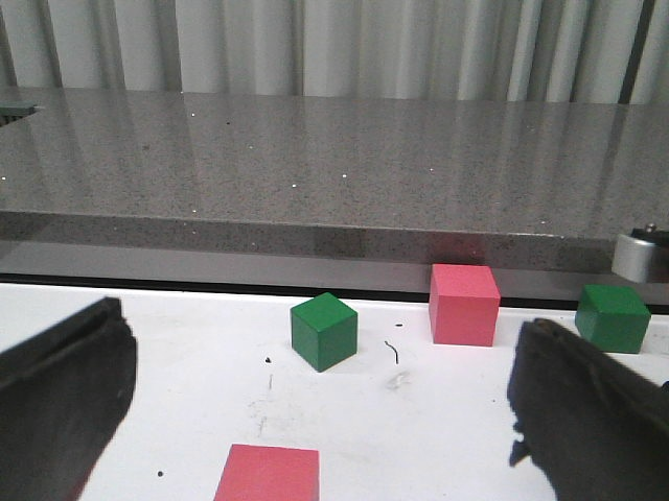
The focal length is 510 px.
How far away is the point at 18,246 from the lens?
60.7cm

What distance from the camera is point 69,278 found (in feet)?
2.061

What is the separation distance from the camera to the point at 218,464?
398mm

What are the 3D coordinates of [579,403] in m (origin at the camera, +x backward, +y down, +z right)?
(-0.078, 0.027, 0.037)

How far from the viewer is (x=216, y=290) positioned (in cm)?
61.4

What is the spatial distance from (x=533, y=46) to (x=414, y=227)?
716 mm

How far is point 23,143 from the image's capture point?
31.84 inches

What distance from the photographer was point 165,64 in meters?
1.174

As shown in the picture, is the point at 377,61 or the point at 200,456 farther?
the point at 377,61

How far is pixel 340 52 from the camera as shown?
3.644ft

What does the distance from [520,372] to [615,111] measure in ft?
3.620

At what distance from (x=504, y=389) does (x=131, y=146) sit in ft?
2.075

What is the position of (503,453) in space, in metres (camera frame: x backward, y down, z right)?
(-0.408, 0.179, 0.133)

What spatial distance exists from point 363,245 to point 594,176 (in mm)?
354

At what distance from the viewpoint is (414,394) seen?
46.4cm

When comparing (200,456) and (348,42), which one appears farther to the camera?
(348,42)

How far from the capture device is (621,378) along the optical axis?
0.237 feet

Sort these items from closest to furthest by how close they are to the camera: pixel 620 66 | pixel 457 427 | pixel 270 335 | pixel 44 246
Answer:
pixel 457 427 → pixel 270 335 → pixel 44 246 → pixel 620 66

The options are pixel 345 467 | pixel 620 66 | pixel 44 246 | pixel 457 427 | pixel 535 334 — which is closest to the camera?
pixel 535 334

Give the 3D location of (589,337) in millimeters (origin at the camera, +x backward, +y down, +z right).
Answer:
(-516, 110, 253)

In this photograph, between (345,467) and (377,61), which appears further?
(377,61)

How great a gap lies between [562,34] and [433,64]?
10.34 inches

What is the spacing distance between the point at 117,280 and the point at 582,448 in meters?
0.620
